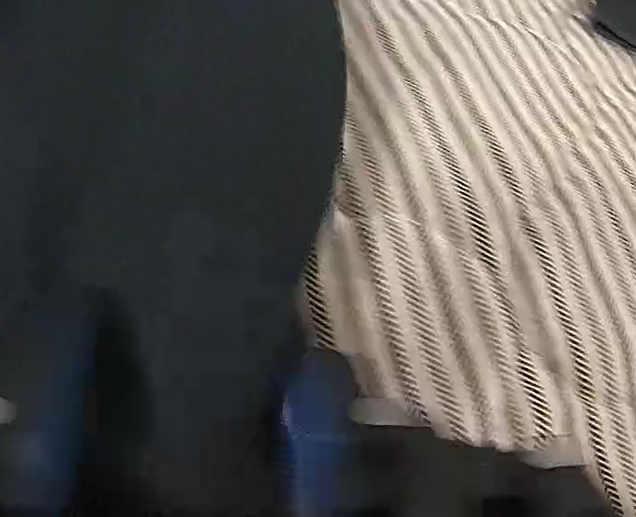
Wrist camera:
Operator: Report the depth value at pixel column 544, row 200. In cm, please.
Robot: 17.3
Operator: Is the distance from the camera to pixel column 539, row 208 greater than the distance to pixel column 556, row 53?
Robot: No.
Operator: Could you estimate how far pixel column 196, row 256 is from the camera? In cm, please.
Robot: 12.4
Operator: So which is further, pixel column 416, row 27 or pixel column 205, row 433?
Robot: pixel column 416, row 27
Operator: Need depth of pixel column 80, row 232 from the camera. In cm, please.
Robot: 12.4
